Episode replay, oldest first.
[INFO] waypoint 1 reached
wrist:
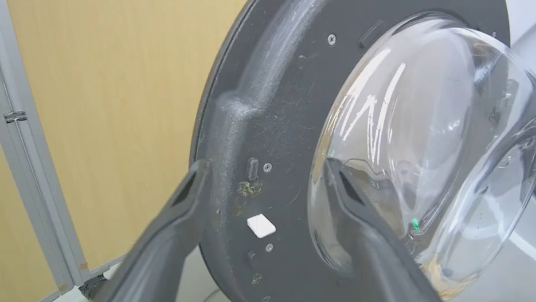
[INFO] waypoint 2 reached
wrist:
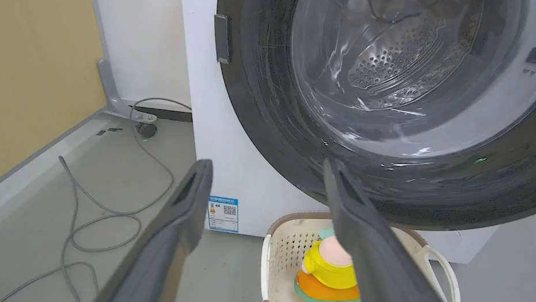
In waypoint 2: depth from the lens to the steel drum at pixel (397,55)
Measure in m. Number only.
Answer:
0.434
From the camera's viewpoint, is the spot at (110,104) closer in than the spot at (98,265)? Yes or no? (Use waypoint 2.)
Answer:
no
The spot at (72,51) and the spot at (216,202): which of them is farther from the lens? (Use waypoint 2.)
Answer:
spot at (72,51)
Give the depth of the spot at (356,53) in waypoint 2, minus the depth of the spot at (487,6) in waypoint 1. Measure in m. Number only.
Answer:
0.153
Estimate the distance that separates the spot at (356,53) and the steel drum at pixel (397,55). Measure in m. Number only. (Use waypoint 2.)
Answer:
0.063
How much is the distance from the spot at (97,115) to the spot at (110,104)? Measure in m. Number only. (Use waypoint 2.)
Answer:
0.067
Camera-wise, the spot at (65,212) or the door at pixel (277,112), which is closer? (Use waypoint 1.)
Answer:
door at pixel (277,112)
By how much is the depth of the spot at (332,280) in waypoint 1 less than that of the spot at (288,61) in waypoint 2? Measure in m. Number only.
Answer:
0.146
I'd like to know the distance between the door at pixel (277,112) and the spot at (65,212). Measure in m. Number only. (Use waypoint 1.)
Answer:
0.624
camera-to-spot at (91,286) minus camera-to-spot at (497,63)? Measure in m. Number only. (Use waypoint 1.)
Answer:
0.462
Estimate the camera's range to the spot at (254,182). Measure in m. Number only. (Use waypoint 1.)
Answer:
0.208
